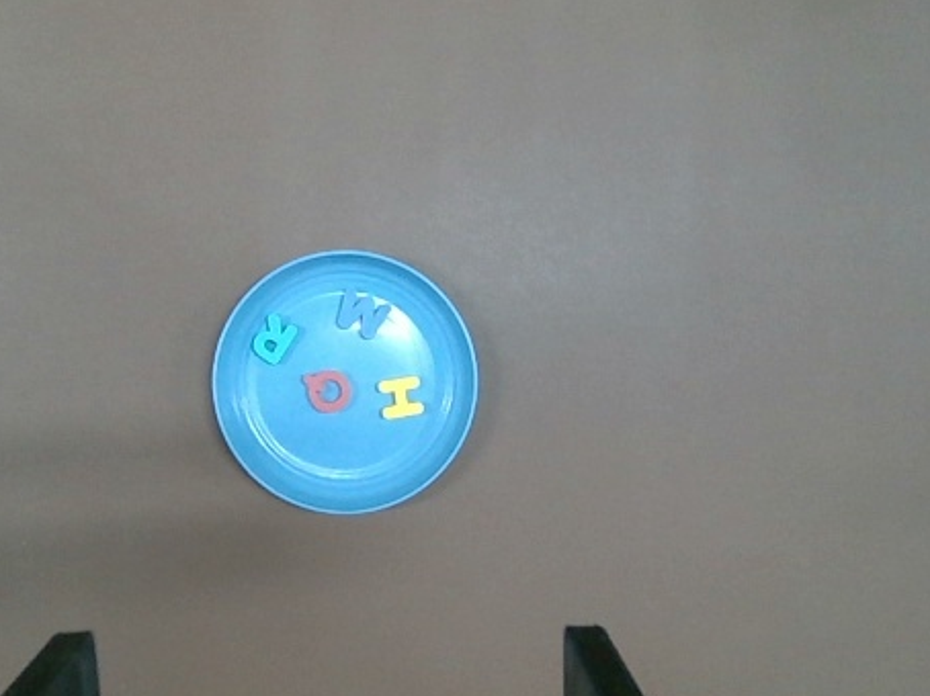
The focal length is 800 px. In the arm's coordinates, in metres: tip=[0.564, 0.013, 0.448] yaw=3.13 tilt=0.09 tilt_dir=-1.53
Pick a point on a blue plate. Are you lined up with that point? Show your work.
Blue plate: pixel (347, 359)
Spot straight below the gripper: (369, 413)
Offset right in the picture ≈ -0.016 m
Offset up in the picture ≈ 0.042 m
Picture right, in the arm's axes = (cos(yaw), sin(yaw)) = (cos(3.13), sin(3.13)) = (-1.000, 0.012)
Picture up, in the arm's axes = (-sin(yaw), cos(yaw)) = (-0.012, -1.000)
Move = offset right × picture right + offset up × picture up = -0.016 × (-1.000, 0.012) + 0.042 × (-0.012, -1.000) = (0.015, -0.042) m
Target = tip + move = (0.564, 0.013) + (0.015, -0.042) = (0.579, -0.029) m
Distance to move = √(0.015² + (-0.042)²) = 0.045 m
Lined up (within 0.02 m)? 0.045 ≥ 0.02, so no
